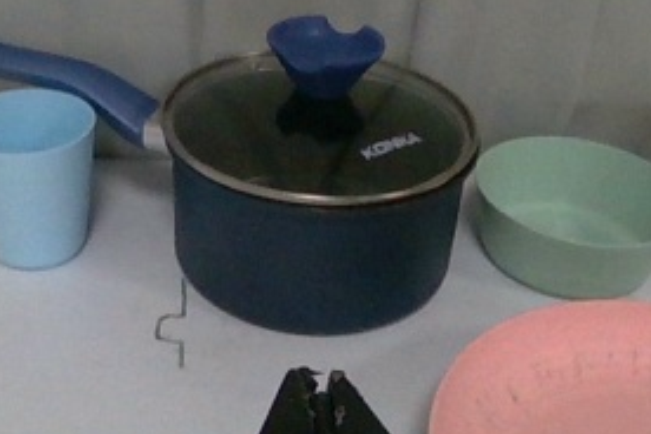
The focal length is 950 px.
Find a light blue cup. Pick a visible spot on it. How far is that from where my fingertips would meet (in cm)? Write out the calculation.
Where the fingertips would meet: at (294, 377), depth ≈ 10.2 cm
Light blue cup: at (41, 201), depth ≈ 51.3 cm
Forward = object depth - fingertip depth = 51.3 - 10.2 = 41.1 cm
Right of the fingertips ≈ -10.2 cm
Down from the fingertips ≈ -0.9 cm
Straight-line distance = √(forward² + right² + down²) = √(41.1² + (-10.2)² + (-0.9)²) = 42.4 cm
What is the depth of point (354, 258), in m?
0.47
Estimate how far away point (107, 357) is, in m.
0.48
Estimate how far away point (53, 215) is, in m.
0.52
